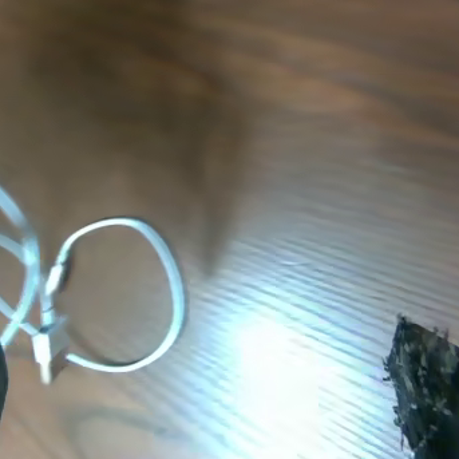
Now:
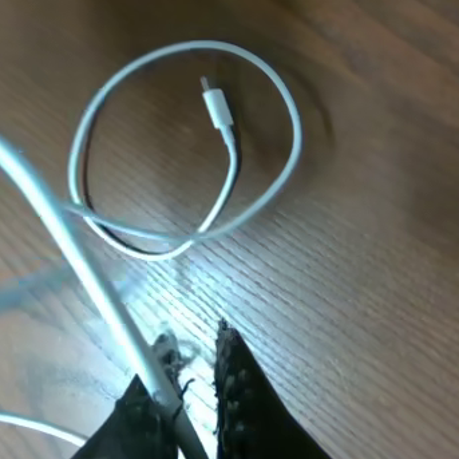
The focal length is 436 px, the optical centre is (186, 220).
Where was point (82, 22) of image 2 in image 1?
[30, 118]
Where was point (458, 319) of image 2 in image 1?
[366, 274]
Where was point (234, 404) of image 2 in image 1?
on the gripper
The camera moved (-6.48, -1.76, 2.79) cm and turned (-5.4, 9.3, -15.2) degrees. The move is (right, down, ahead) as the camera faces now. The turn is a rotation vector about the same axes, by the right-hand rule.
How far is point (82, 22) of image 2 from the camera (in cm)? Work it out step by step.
In image 1: (30, 118)
Lens distortion: small
Corrected for the turn = (30, 118) rotated by (5.4, -9.3, 15.2) degrees = (-19, 13)
Disparity in x = -19 - 82 = -101 px
Pixels from centre = -19 - 186 = -205 px
Depth = (focal length × move right - pixels from centre × move ahead) / disparity = (436 × (-6.48) - (-205) × 2.79) / (-101) = (-2825.28 - (-571.95)) / (-101) = -2253.33 / (-101) = 22.3 cm
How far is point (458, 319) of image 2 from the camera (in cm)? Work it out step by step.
In image 1: (366, 274)
Lens distortion: small
Corrected for the turn = (366, 274) rotated by (5.4, -9.3, 15.2) degrees = (273, 265)
Disparity in x = 273 - 458 = -185 px
Pixels from centre = 273 - 186 = 87 px
Depth = (focal length × move right - pixels from centre × move ahead) / disparity = (436 × (-6.48) - 87 × 2.79) / (-185) = (-2825.28 - 242.73) / (-185) = -3068.01 / (-185) = 16.6 cm
